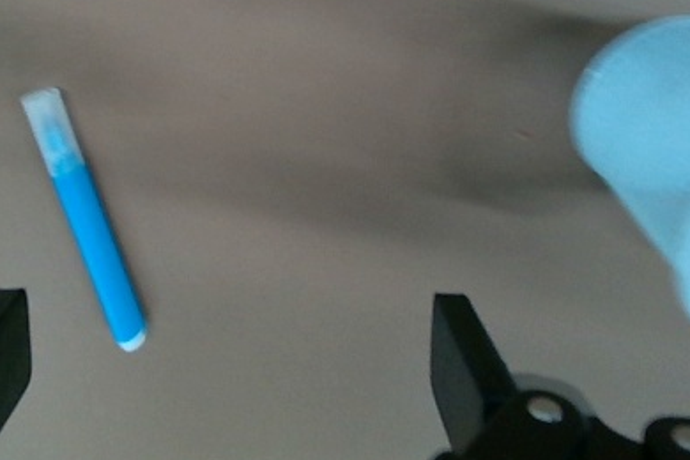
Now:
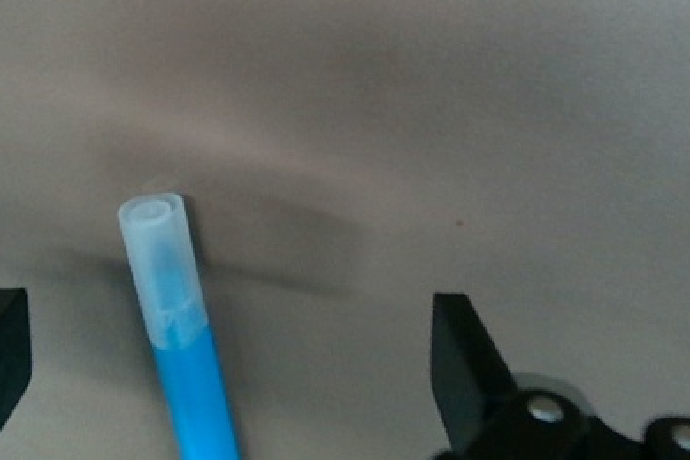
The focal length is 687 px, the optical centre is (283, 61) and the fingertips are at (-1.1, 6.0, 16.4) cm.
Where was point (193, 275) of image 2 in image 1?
[70, 133]
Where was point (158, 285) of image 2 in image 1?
[47, 139]
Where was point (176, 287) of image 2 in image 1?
[59, 140]
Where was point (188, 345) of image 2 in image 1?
[69, 172]
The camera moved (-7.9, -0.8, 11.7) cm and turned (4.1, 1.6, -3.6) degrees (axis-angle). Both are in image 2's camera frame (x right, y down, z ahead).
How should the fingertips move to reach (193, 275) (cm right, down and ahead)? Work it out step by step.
Match in image 1: (70, 133)
Lens distortion: small
Corrected for the turn = (70, 133) rotated by (-4.1, -1.6, 3.6) degrees = (41, 170)
Shift in x = 41 - 193 = -152 px
Pixels from centre = 41 - 283 = -242 px
Depth = (focal length × move right - pixels from centre × move ahead) / shift = (687 × (-7.9) - (-242) × 11.7) / (-152) = (-5427.3 - (-2831.4)) / (-152) = -2595.9 / (-152) = 17.1 cm
Right of the camera = (x - centre x) × depth / focal length = (193 - 283) × 17.1 / 687 = -2.2 cm
Down from the camera = (y - centre y) × depth / focal length = (275 - 61) × 17.1 / 687 = 5.3 cm
From the fingertips = (right, down, depth) - fingertips = (-2.2, 5.3, 17.1) - (-1.1, 6.0, 16.4) = (-1.1, -0.7, 0.7) cm
Would the fingertips close on that exact spot? maybe
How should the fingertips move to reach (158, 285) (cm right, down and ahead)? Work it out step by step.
Match in image 1: (47, 139)
Lens distortion: small
Corrected for the turn = (47, 139) rotated by (-4.1, -1.6, 3.6) degrees = (17, 174)
Shift in x = 17 - 158 = -141 px
Pixels from centre = 17 - 283 = -266 px
Depth = (focal length × move right - pixels from centre × move ahead) / shift = (687 × (-7.9) - (-266) × 11.7) / (-141) = (-5427.3 - (-3112.2)) / (-141) = -2315.1 / (-141) = 16.4 cm
Right of the camera = (x - centre x) × depth / focal length = (158 - 283) × 16.4 / 687 = -3.0 cm
Down from the camera = (y - centre y) × depth / focal length = (285 - 61) × 16.4 / 687 = 5.3 cm
From the fingertips = (right, down, depth) - fingertips = (-3.0, 5.3, 16.4) - (-1.1, 6.0, 16.4) = (-1.9, -0.7, 0.0) cm
Would the fingertips close on that exact spot? yes
